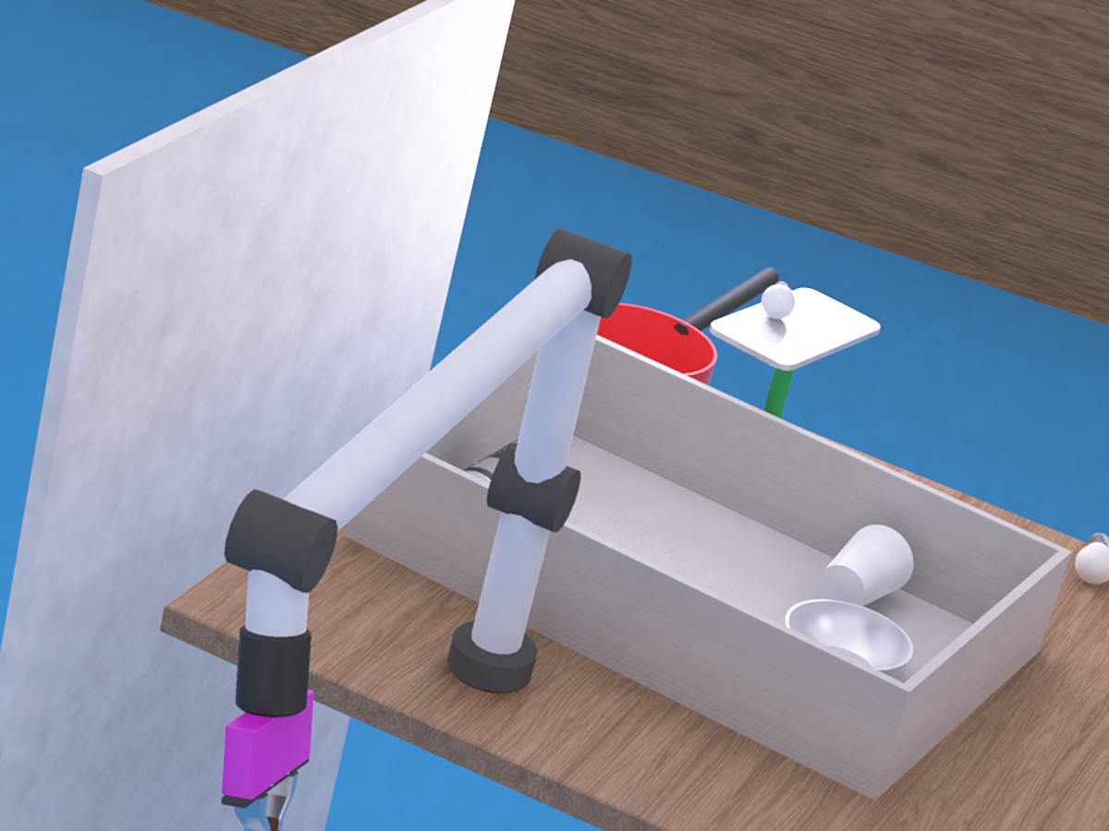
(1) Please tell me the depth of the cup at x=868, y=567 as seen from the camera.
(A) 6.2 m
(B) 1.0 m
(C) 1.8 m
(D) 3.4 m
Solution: D
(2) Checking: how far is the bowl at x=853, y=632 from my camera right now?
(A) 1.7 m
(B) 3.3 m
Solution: B
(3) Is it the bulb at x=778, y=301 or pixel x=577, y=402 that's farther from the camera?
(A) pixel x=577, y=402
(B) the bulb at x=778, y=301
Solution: B
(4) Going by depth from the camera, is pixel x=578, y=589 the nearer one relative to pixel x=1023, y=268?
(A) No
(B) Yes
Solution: B
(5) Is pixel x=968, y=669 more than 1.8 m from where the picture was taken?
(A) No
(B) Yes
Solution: B
